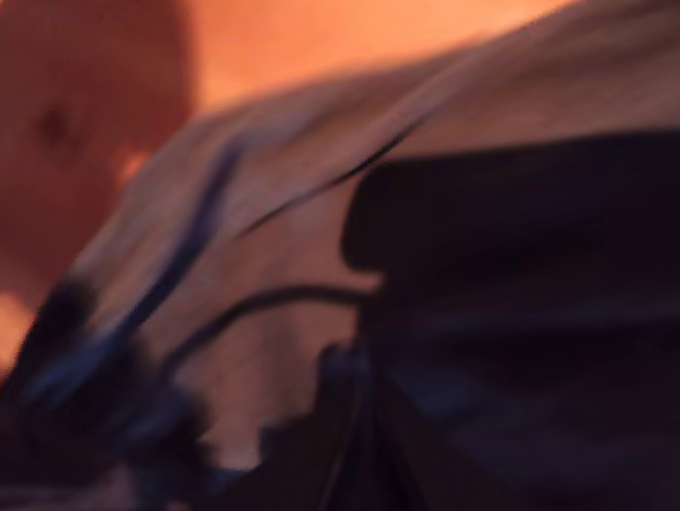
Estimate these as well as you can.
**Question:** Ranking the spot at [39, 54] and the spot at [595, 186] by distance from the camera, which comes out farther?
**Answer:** spot at [39, 54]

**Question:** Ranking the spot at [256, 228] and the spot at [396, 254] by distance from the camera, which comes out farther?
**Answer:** spot at [256, 228]

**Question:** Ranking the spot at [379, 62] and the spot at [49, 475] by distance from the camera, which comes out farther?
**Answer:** spot at [379, 62]

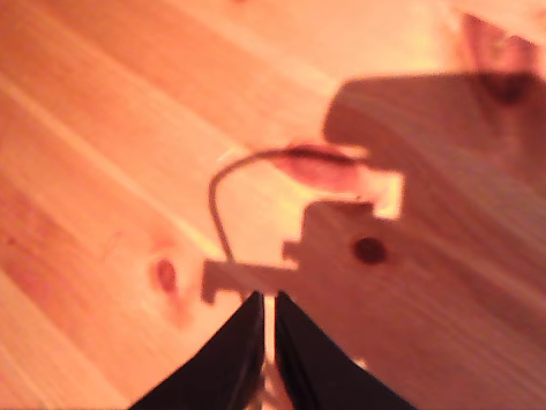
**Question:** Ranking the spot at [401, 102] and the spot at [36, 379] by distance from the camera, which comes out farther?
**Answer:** spot at [36, 379]

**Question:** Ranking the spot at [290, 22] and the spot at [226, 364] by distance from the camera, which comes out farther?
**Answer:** spot at [290, 22]

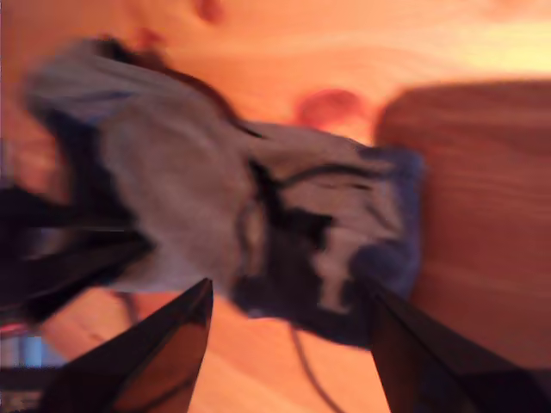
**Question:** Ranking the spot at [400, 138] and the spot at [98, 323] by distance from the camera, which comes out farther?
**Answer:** spot at [98, 323]

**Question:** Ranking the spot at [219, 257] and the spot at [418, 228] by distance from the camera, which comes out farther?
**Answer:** spot at [219, 257]

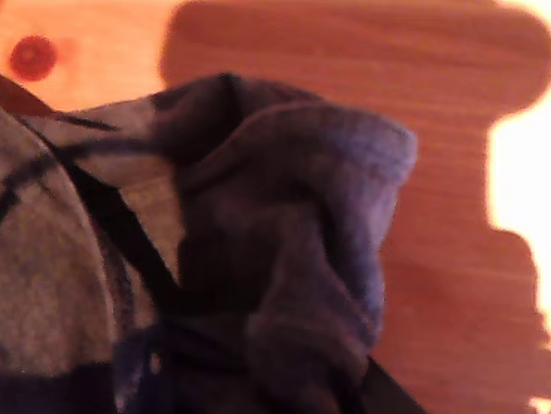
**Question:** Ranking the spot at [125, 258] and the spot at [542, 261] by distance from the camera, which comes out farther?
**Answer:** spot at [125, 258]

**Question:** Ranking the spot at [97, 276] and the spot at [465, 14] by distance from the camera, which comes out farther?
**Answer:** spot at [97, 276]

